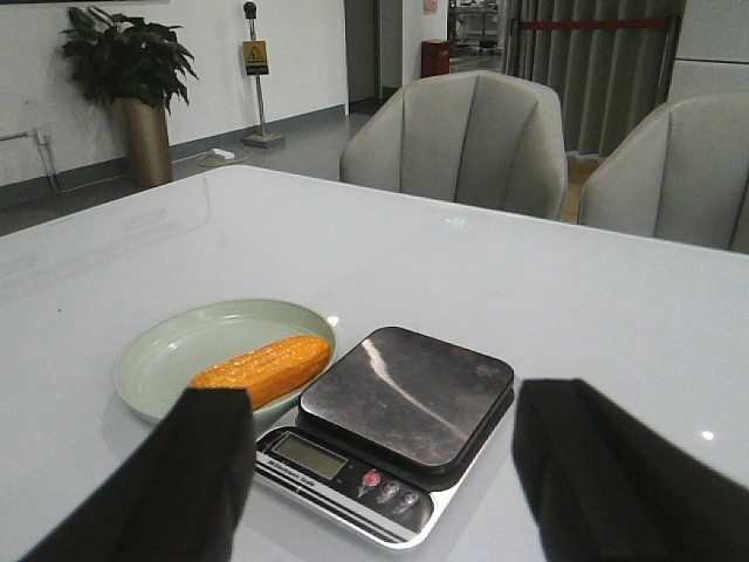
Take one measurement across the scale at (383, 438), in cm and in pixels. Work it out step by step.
Real size ≈ 14.0 cm
Edges: (316, 381), (467, 474)
Size in the image = √((467 - 316)² + (474 - 381)²) = 177 px
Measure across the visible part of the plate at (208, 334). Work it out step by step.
Real size ≈ 19.4 cm
Edges: (116, 385), (317, 314)
Size in the image = √((317 - 116)² + (385 - 314)²) = 213 px
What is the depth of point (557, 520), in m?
0.087
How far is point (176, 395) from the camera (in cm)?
51.3
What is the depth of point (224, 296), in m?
0.691
